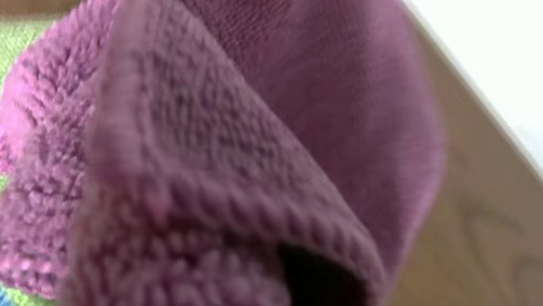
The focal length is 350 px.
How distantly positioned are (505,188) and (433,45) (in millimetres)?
156

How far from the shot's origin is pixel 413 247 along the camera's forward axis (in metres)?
0.278

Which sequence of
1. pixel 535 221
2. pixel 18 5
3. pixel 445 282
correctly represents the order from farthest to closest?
pixel 535 221, pixel 445 282, pixel 18 5

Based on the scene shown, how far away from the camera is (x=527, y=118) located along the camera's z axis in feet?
1.147

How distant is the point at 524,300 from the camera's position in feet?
1.132

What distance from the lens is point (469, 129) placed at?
1.071 ft

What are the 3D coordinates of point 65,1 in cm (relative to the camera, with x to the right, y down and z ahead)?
(-10.3, -7.6, 17.1)

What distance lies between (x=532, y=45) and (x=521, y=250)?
190 millimetres

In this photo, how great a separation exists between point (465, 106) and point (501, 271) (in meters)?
0.157

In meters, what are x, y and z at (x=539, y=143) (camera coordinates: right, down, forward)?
(0.263, -0.009, 0.362)

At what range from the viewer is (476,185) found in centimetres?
32.5

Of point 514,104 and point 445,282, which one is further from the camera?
point 514,104

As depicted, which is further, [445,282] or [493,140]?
[493,140]

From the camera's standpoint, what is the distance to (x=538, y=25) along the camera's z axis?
0.298 meters

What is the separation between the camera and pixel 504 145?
352 millimetres

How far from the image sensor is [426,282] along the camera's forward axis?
0.282m

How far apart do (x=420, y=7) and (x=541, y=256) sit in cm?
27.8

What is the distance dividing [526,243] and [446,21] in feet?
0.754

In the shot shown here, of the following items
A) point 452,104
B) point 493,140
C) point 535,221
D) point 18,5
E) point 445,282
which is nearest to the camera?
point 18,5

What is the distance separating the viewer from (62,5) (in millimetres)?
170

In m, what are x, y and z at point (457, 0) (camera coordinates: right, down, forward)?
(0.153, -0.125, 0.304)

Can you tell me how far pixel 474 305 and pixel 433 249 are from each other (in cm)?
7.3

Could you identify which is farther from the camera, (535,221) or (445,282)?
(535,221)
